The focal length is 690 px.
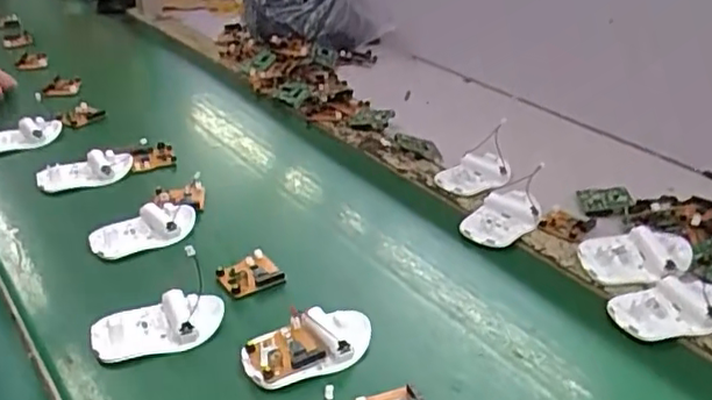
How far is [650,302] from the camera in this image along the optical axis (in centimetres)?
55.6

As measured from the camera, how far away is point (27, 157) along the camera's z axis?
833mm

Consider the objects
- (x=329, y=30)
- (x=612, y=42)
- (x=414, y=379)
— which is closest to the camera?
(x=414, y=379)

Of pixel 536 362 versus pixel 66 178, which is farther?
pixel 66 178

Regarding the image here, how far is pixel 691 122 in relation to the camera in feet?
5.02

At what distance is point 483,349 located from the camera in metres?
0.52

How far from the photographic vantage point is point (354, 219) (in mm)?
766

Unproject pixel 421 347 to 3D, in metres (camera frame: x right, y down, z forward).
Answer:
(0.050, 0.112, 0.522)

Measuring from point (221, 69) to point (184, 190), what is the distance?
16.24 inches

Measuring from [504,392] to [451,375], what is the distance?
1.52 inches

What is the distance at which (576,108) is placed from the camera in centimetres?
149.9

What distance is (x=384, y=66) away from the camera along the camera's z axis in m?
1.14

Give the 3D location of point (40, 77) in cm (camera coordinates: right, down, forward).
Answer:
(-49.8, -19.3, 108.1)

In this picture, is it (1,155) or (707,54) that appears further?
(707,54)

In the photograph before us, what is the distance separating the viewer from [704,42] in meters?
1.42

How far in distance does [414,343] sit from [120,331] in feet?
0.73

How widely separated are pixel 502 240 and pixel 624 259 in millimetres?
109

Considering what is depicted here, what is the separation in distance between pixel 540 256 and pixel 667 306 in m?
0.12

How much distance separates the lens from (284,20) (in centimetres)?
115.9

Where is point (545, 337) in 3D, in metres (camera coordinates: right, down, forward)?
(0.148, 0.108, 0.536)

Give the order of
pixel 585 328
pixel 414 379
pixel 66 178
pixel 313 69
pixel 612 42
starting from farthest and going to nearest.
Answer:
pixel 612 42 > pixel 313 69 > pixel 66 178 > pixel 585 328 > pixel 414 379

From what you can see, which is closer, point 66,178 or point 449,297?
point 449,297

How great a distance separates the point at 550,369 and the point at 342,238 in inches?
11.43
